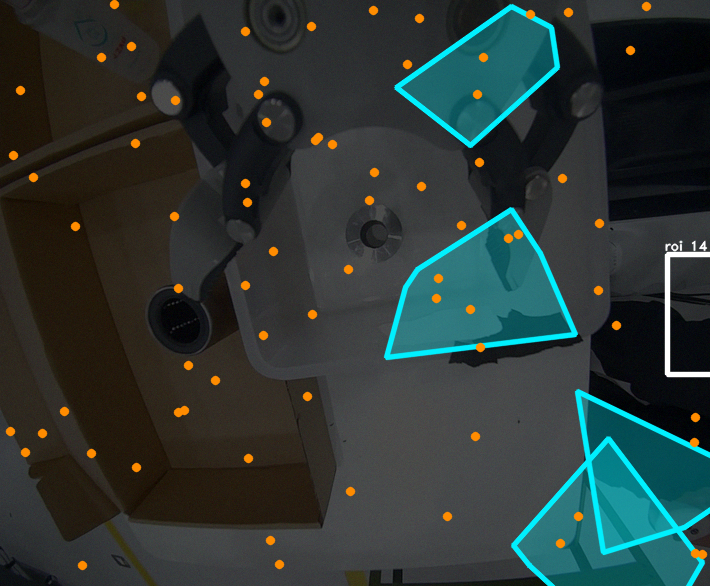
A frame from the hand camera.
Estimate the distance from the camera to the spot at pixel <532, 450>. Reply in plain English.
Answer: The z-distance from the camera to the spot at pixel <532, 450> is 265 millimeters.
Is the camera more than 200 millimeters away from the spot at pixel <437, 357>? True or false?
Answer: False
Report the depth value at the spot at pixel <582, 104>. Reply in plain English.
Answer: The z-distance from the camera to the spot at pixel <582, 104> is 63 millimeters.
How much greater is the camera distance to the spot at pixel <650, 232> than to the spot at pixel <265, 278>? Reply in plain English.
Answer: Along the depth axis, the spot at pixel <650, 232> lies beyond the spot at pixel <265, 278> by 232 millimeters.
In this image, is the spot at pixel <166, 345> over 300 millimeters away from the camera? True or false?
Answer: False
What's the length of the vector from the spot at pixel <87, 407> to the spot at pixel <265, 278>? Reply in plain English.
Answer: From the spot at pixel <87, 407> to the spot at pixel <265, 278> it is 234 millimeters.
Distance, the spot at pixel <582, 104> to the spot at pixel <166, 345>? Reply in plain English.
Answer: The 3D distance between the spot at pixel <582, 104> and the spot at pixel <166, 345> comes to 246 millimeters.
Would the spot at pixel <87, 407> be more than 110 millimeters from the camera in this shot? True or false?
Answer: True
